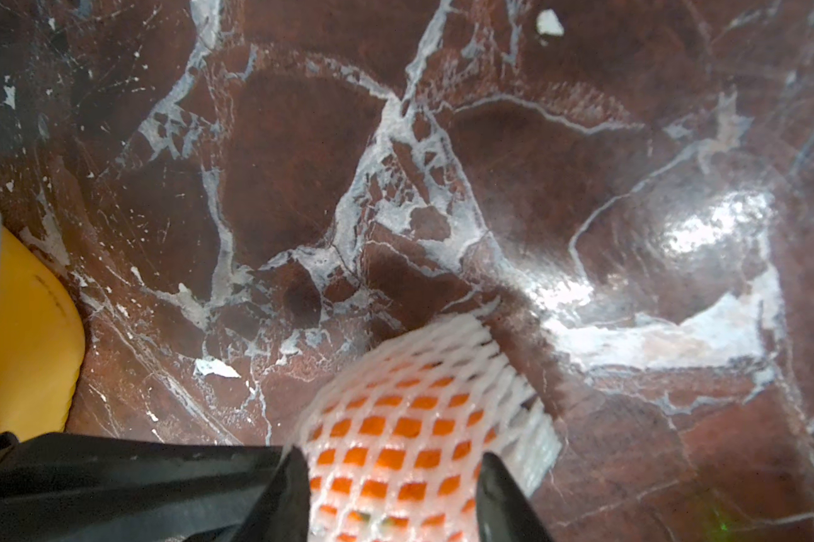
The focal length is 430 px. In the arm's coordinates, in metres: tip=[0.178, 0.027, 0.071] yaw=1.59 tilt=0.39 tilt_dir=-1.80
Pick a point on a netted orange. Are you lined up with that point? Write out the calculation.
Netted orange: at (387, 430)
Where the gripper would land: (455, 321)
Error right in the image ≈ -0.010 m
Error up in the image ≈ -0.017 m
Image right, in the arm's axes = (cos(yaw), sin(yaw)) = (cos(1.59), sin(1.59)) = (-0.019, 1.000)
Image up, in the arm's axes = (-sin(yaw), cos(yaw)) = (-1.000, -0.019)
Move = error right × image right + error up × image up = -0.010 × (-0.019, 1.000) + (-0.017) × (-1.000, -0.019) = (0.017, -0.010) m
Target = tip + move = (0.178, 0.027) + (0.017, -0.010) = (0.195, 0.017) m
Length of the move = √(0.017² + (-0.010)²) = 0.01972 m
Lined up (within 0.02 m)? 0.01972 < 0.02, so yes
